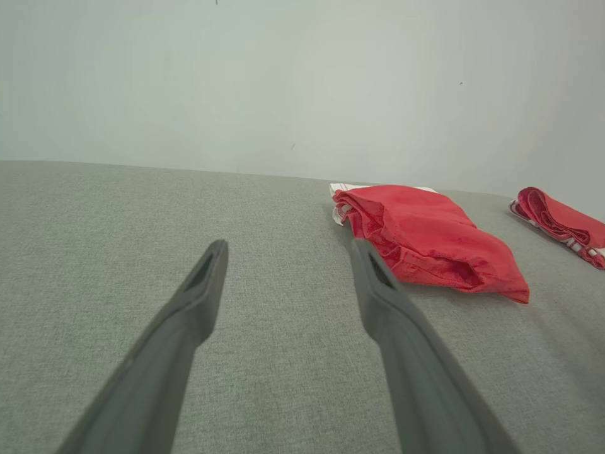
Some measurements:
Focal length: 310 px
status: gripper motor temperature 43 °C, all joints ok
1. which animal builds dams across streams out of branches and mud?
beavers build dams out of branches and mud.
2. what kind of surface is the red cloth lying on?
it's lying on a flat, grey-green surface that looks like fabric.
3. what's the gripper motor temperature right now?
the gripper motor is at 43 °c.
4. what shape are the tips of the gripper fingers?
blunt and rounded
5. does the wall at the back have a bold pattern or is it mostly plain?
it's mostly plain, with just a few tiny specks.
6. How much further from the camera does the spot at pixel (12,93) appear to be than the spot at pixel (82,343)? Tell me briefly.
The spot at pixel (12,93) is 33.0 cm farther back.
